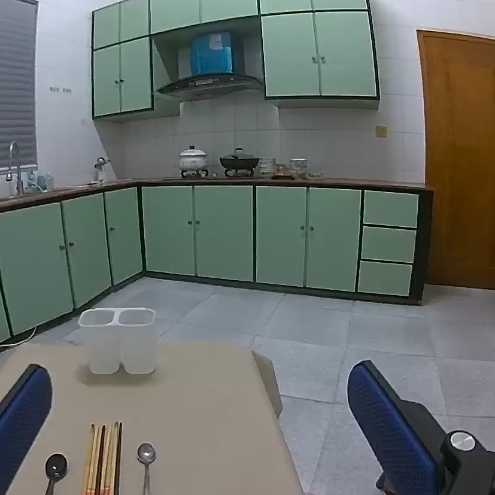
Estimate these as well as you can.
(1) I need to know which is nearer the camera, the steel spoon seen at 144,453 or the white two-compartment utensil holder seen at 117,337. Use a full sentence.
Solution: Checking the steel spoon seen at 144,453 against the white two-compartment utensil holder seen at 117,337, the one with less depth is the steel spoon.
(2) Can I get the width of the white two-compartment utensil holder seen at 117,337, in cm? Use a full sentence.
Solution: The physical width of the white two-compartment utensil holder seen at 117,337 comes out to 14.8 centimetres.
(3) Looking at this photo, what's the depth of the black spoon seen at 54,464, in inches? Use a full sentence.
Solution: In this image, the depth of the black spoon seen at 54,464 is roughly 18.2 inches.
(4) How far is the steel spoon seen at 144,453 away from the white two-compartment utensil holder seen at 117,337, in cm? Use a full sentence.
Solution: Between the steel spoon seen at 144,453 and the white two-compartment utensil holder seen at 117,337, the distance is 25.6 centimetres.
